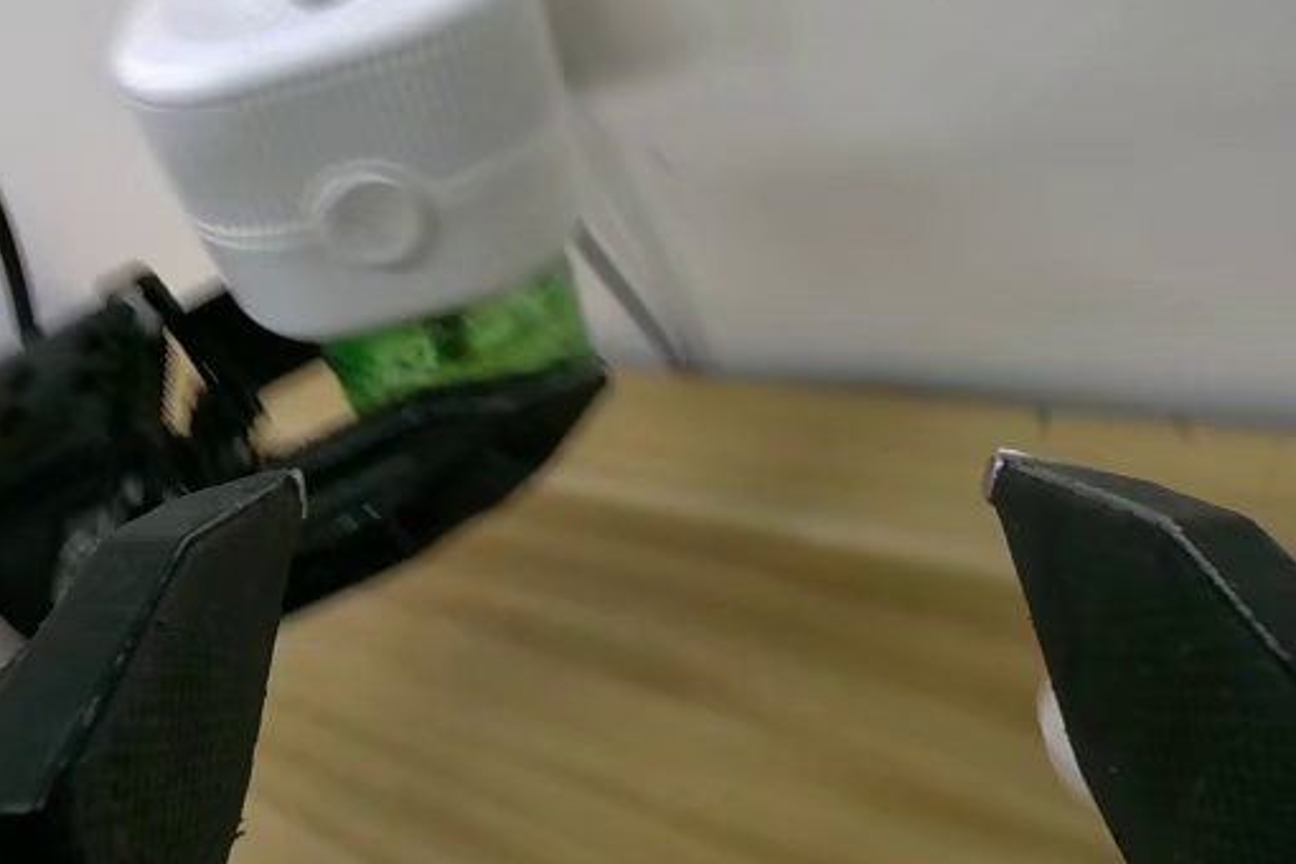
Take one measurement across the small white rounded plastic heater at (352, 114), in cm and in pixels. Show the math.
Actual size ≈ 5.2 cm
Opposite edges: (166, 162), (555, 63)
Size in pixels = √((555 - 166)² + (162 - 63)²) = 401 px
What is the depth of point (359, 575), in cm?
15.5
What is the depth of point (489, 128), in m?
0.127
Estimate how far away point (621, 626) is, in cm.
30.3
